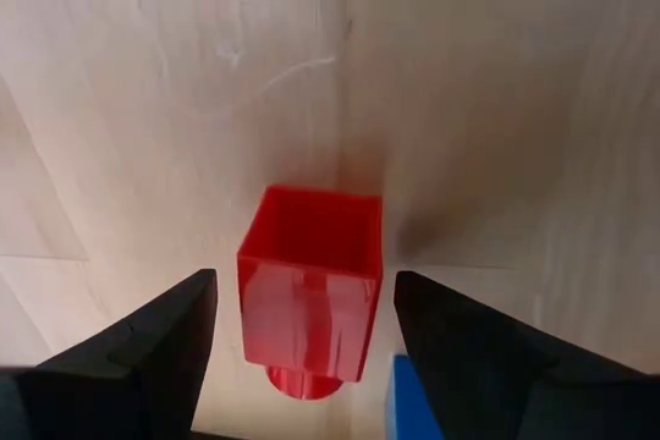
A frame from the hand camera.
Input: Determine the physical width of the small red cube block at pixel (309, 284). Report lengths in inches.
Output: 1.2 inches.
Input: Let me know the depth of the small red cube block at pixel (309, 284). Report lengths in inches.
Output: 3.3 inches.
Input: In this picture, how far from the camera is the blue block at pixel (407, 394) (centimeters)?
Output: 12.5 centimeters.
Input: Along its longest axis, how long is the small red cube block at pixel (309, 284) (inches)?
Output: 2.2 inches.
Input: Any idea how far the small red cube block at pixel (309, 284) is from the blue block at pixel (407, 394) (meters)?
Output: 0.069 meters.
